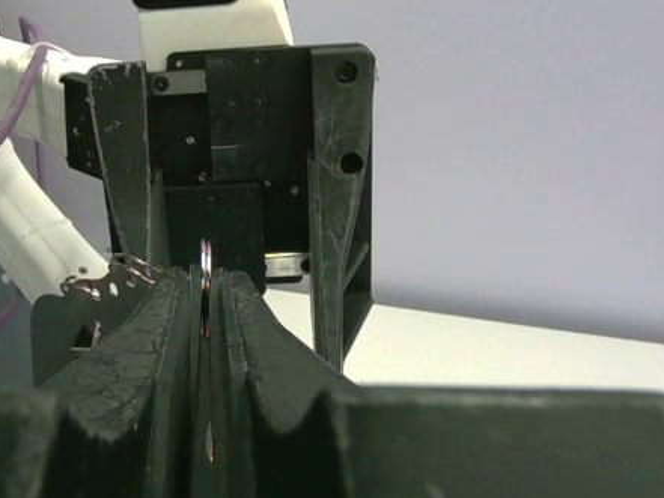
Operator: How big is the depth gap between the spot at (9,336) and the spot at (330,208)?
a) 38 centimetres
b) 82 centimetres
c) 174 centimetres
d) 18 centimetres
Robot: a)
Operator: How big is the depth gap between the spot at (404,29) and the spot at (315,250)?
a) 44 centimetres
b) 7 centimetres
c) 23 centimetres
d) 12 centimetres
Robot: a)
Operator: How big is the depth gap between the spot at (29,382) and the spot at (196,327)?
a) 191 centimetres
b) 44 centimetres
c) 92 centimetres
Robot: b)
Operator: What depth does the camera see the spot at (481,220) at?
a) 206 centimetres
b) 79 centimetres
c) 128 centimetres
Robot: b)
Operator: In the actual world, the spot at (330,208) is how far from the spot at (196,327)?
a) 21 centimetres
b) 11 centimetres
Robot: b)
